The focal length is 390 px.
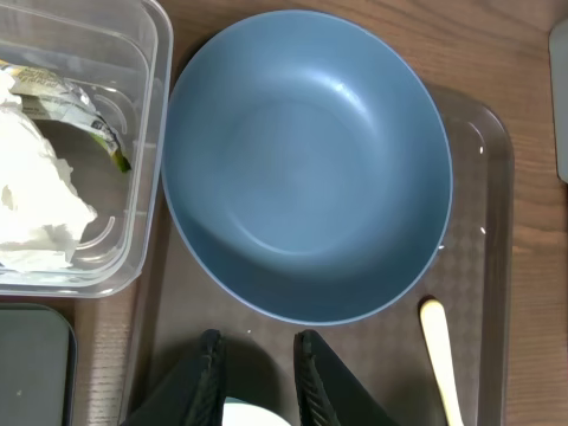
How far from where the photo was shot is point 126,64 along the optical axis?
0.806 feet

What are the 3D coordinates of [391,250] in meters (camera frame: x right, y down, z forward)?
(0.077, 0.027, 0.286)

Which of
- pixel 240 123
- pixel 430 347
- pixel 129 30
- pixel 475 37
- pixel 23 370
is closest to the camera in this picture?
pixel 129 30

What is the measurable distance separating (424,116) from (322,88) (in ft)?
0.25

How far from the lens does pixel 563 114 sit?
0.40 m

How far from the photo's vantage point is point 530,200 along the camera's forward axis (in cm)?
38.2

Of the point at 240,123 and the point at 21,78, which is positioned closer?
the point at 21,78

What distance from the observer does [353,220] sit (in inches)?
11.90

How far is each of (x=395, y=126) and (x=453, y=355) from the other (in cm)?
19.6

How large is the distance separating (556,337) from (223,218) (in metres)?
0.34

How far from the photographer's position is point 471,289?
0.34 metres

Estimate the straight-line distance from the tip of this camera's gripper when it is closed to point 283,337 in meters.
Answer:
0.19

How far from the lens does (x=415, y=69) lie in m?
0.35

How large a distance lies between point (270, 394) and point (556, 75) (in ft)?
1.35

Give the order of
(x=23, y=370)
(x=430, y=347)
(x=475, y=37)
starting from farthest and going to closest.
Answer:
(x=475, y=37)
(x=430, y=347)
(x=23, y=370)

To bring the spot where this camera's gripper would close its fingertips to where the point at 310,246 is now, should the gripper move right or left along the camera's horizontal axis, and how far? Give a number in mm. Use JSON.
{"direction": "right", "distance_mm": 27}

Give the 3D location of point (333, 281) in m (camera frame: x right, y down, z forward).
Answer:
(0.034, 0.048, 0.276)

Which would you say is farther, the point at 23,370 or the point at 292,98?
the point at 292,98

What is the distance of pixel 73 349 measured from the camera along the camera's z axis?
0.743 ft

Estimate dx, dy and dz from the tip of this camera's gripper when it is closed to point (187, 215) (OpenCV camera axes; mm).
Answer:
(-53, -32, 142)

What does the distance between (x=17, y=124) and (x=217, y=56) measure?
4.76 inches

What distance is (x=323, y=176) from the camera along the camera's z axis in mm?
298

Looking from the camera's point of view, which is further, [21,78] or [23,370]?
[23,370]

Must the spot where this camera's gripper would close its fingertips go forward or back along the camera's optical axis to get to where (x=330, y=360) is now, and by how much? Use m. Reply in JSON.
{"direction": "back", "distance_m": 0.019}

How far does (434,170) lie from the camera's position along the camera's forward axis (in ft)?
0.93

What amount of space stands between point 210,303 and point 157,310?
3.5cm

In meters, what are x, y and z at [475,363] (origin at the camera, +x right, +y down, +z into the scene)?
(0.161, 0.128, 0.336)
